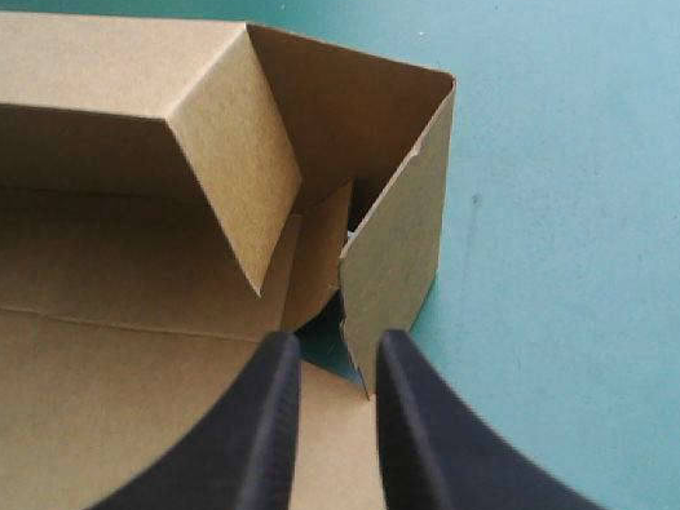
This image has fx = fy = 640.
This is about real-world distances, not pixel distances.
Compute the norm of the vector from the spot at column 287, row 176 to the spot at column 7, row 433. roughly 22.9 centimeters
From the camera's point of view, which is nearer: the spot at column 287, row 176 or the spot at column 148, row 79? the spot at column 148, row 79
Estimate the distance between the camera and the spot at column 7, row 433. roughly 39.2 centimeters
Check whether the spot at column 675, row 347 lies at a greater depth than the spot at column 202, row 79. yes
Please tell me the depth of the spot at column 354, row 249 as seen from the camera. roughly 26.3 centimeters
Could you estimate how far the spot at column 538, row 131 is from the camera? roughly 49.0 centimeters
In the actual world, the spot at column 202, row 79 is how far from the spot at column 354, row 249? roughly 9.7 centimeters
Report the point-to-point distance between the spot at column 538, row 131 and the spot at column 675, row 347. roughly 18.4 centimeters
